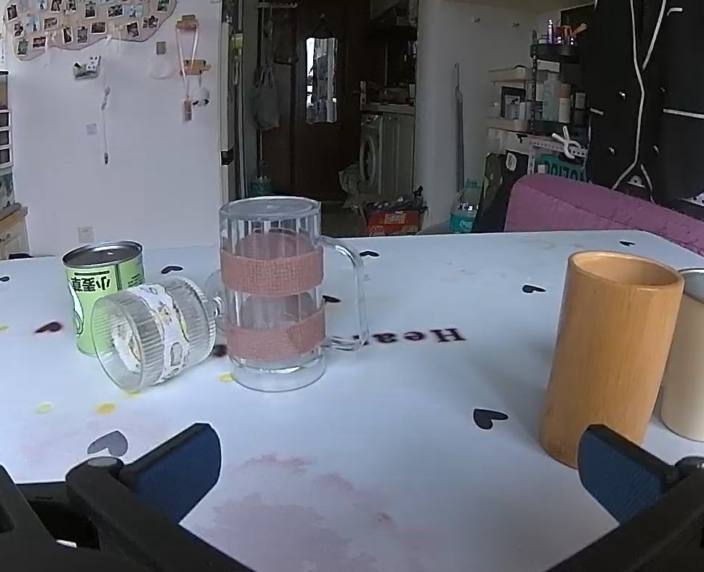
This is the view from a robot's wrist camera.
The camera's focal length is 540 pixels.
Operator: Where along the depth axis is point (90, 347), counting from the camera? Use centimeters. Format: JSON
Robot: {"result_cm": 43}
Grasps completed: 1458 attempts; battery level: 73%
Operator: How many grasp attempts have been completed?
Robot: A total of 1458 grasp attempts have been completed.
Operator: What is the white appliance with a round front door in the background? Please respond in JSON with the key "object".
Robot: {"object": "washing machine"}
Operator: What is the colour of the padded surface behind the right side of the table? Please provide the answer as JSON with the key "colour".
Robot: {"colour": "pink"}
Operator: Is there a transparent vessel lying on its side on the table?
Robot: Yes, there is.
